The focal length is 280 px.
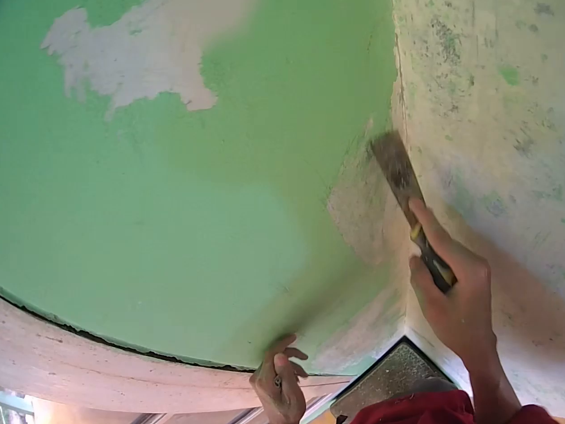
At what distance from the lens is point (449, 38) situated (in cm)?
12.3

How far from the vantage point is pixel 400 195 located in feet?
0.72

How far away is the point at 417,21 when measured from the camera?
0.439 ft

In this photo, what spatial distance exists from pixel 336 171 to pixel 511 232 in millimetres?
168

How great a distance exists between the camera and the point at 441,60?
14.2 cm

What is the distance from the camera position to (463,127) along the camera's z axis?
0.17 metres

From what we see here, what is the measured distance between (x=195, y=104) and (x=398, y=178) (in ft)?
0.57

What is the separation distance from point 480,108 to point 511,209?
91mm

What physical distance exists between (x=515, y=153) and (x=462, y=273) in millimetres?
110

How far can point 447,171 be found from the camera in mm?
216

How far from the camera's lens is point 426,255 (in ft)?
0.73

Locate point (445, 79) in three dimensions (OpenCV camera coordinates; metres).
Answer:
(0.107, -0.096, 0.150)

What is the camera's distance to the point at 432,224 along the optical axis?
21.0 cm

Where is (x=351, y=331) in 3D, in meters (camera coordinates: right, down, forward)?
(0.140, 0.252, 0.530)

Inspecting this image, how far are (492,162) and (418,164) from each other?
0.302 feet

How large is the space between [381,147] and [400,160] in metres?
0.02

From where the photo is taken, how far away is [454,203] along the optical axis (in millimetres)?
237

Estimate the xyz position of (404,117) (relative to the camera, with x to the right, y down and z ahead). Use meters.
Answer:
(0.105, -0.087, 0.218)
